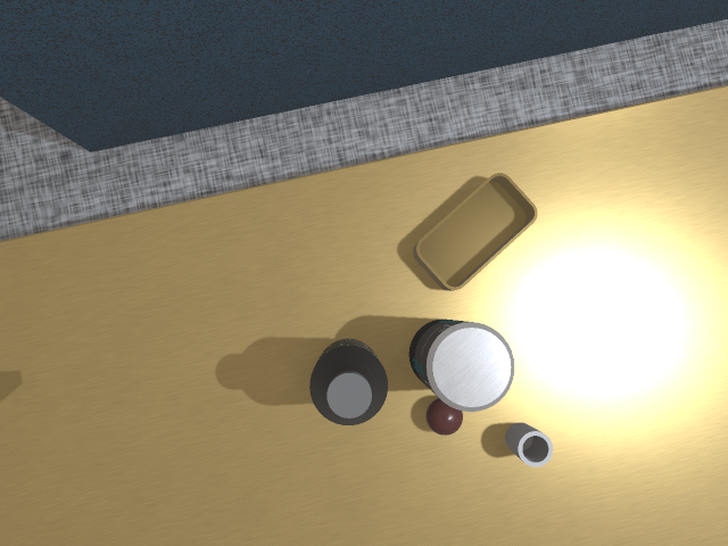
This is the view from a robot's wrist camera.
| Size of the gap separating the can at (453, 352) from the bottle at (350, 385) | 2.9 centimeters |
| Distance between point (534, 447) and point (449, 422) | 8.9 centimeters |
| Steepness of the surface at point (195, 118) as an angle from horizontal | 90 deg |
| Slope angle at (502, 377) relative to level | 1 deg |
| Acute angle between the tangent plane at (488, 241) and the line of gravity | 90 deg |
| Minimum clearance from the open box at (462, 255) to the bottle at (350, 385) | 8.8 centimeters |
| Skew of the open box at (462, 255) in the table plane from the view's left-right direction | 42 deg |
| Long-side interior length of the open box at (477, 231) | 10.7 centimeters |
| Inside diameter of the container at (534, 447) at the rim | 2.3 centimeters |
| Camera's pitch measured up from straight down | 4 deg |
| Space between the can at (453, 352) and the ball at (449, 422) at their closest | 0.6 centimeters |
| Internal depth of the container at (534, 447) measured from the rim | 3.9 centimeters |
